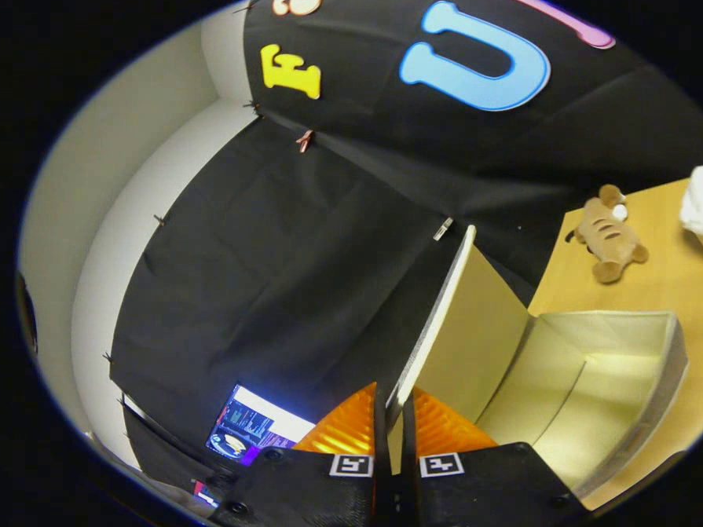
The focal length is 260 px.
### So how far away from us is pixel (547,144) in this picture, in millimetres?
426 millimetres from the camera.

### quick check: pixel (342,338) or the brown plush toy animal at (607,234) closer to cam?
The brown plush toy animal at (607,234) is closer to the camera.

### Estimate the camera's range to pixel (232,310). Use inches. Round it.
The depth is 38 inches.

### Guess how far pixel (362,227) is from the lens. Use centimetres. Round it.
I'd estimate 95 centimetres.

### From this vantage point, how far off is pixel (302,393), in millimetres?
864 millimetres from the camera.

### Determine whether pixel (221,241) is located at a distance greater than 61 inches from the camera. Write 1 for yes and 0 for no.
0

